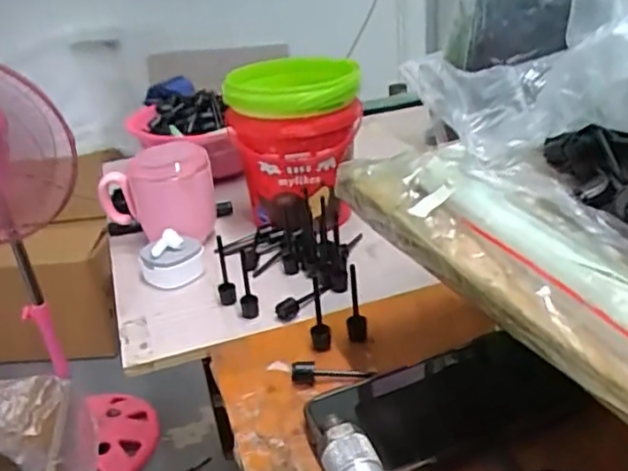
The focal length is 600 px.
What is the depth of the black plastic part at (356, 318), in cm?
44.2
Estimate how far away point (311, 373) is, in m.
0.406
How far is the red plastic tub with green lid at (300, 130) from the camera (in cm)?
62.4
